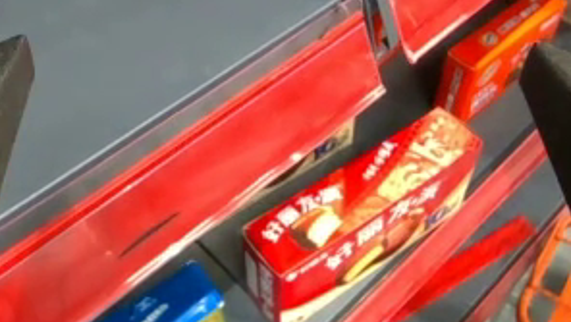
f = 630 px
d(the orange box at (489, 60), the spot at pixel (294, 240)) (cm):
32.3
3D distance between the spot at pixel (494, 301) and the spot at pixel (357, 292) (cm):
53.4
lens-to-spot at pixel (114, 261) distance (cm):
22.3
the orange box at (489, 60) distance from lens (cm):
72.1
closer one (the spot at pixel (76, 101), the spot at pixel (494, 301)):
spot at pixel (76, 101)
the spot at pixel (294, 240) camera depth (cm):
55.6
